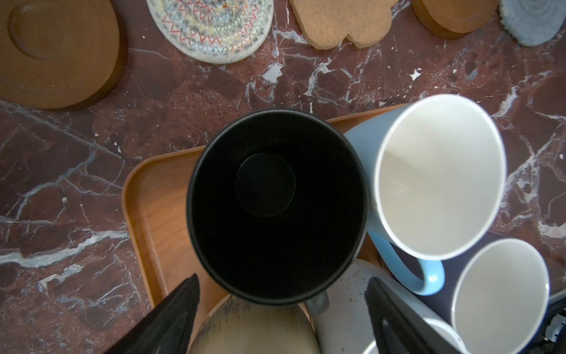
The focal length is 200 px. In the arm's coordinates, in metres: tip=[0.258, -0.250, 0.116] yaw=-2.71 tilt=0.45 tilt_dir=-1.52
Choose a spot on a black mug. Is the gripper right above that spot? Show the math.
Black mug: at (275, 202)
Going straight down, the gripper lands at: (276, 278)
Offset right in the picture: about 0.014 m
Offset up in the picture: about 0.025 m
Picture right, in the arm's axes = (cos(yaw), sin(yaw)) = (cos(-2.71), sin(-2.71)) = (-0.908, -0.418)
Picture up, in the arm's axes = (-sin(yaw), cos(yaw)) = (0.418, -0.908)
Move = offset right * picture right + offset up * picture up = 0.014 * (-0.908, -0.418) + 0.025 * (0.418, -0.908) = (-0.002, -0.029) m
Goal = tip + move = (0.258, -0.250) + (-0.002, -0.029) = (0.256, -0.279) m
Length of the move = sqrt((-0.002)^2 + (-0.029)^2) = 0.029 m
Lined up (within 0.02 m)? 0.029 >= 0.02, so no
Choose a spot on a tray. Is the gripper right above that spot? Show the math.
Tray: at (153, 208)
Going straight down, the gripper lands at: (276, 278)
Offset right in the picture: about -0.095 m
Offset up in the picture: about 0.021 m
Picture right, in the arm's axes = (cos(yaw), sin(yaw)) = (cos(-2.71), sin(-2.71)) = (-0.908, -0.418)
Picture up, in the arm's axes = (-sin(yaw), cos(yaw)) = (0.418, -0.908)
Move = offset right * picture right + offset up * picture up = -0.095 * (-0.908, -0.418) + 0.021 * (0.418, -0.908) = (0.095, 0.021) m
Goal = tip + move = (0.258, -0.250) + (0.095, 0.021) = (0.353, -0.229) m
Length of the move = sqrt(0.095^2 + 0.021^2) = 0.097 m
Lined up (within 0.02 m)? 0.097 >= 0.02, so no
